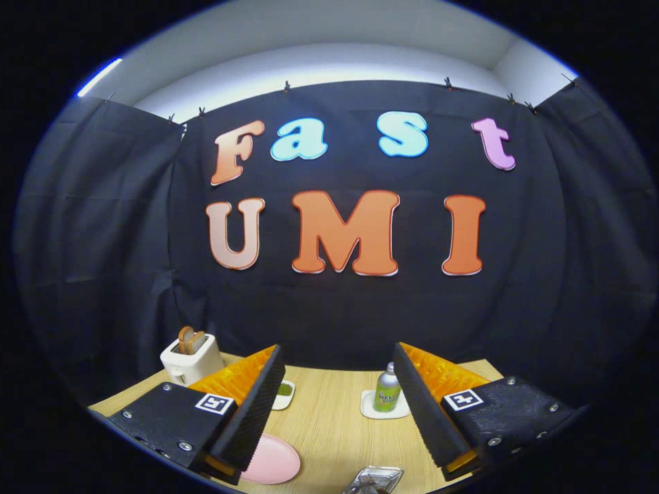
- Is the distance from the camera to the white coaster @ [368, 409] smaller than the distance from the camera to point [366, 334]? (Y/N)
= Y.
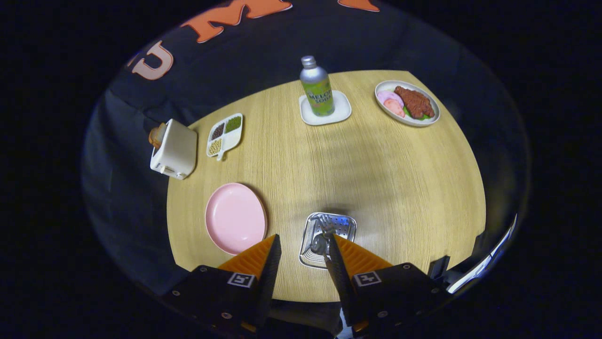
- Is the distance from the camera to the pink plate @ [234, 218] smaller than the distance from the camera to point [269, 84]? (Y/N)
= Y.
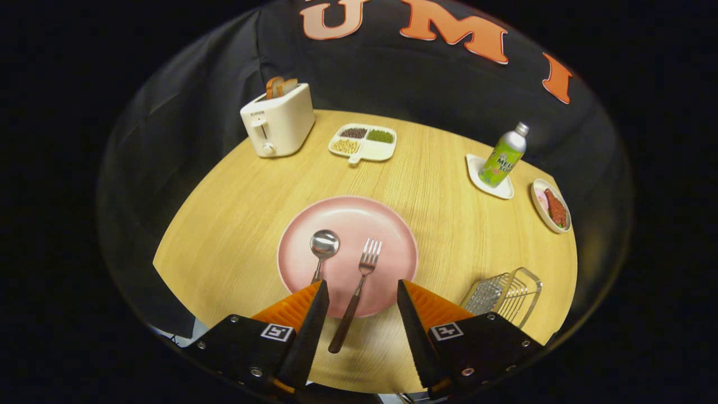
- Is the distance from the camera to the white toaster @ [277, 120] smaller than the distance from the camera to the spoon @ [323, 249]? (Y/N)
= N.
